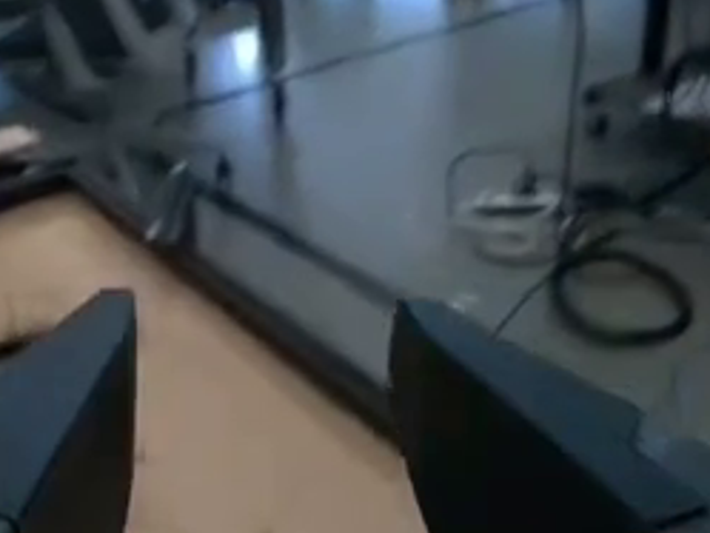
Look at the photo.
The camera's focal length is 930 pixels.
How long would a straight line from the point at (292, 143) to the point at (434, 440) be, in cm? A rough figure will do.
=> about 287 cm
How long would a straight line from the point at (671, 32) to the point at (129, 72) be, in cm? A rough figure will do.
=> about 196 cm
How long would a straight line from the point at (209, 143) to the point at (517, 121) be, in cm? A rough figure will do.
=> about 98 cm
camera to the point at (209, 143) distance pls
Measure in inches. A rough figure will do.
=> about 115 in
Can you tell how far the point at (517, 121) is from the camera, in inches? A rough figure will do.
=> about 121 in
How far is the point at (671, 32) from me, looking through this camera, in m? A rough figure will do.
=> about 3.36 m
